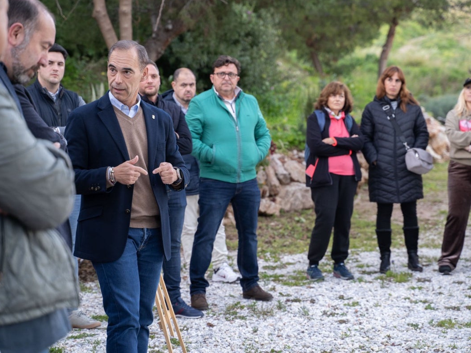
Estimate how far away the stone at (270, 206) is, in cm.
995.3
